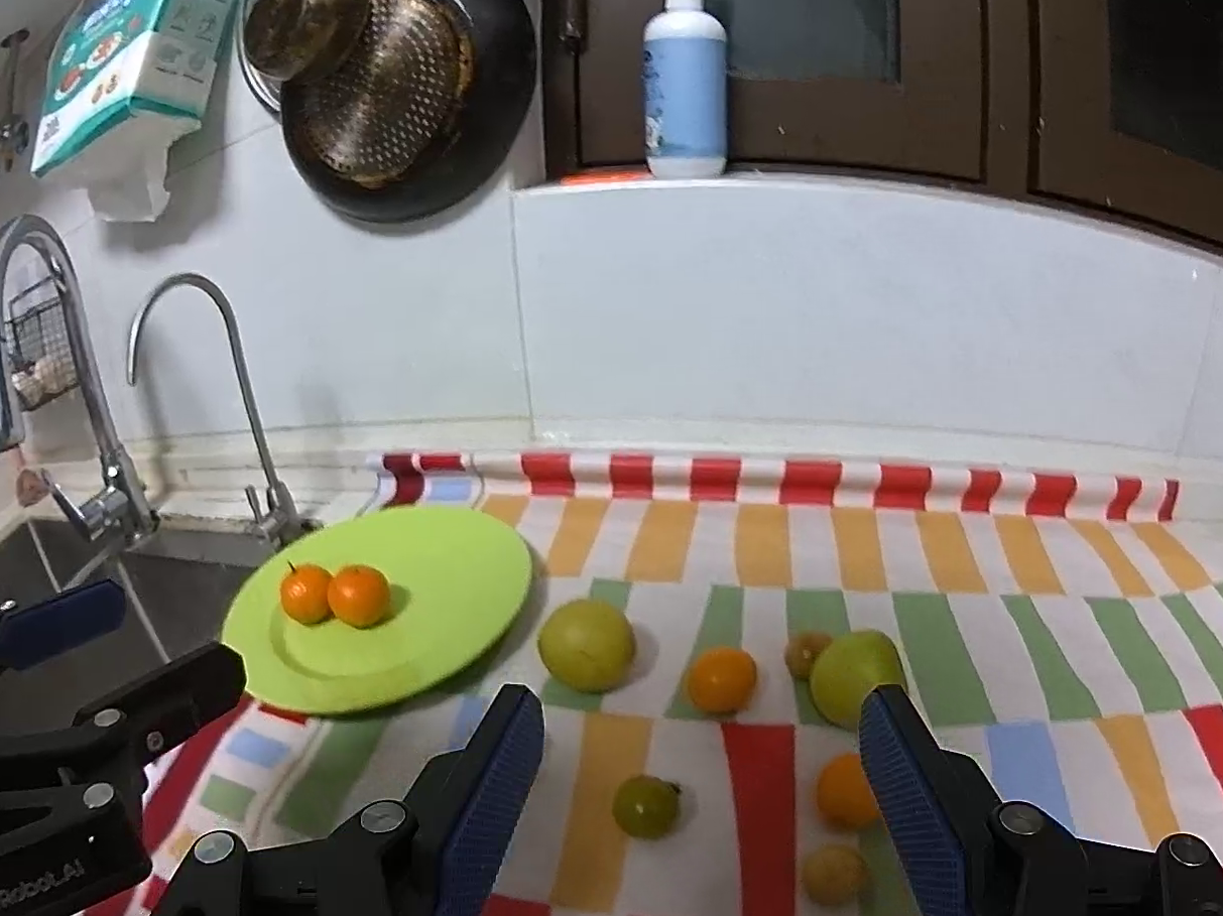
shallower of the lime-green plate seen at (461, 591) and the yellow-green apple seen at (587, 643) = The yellow-green apple.
the yellow-green apple seen at (587, 643) breadth = 5 cm.
the pump bottle seen at (685, 77) ↔ the yellow-green apple seen at (587, 643) distance = 38 cm.
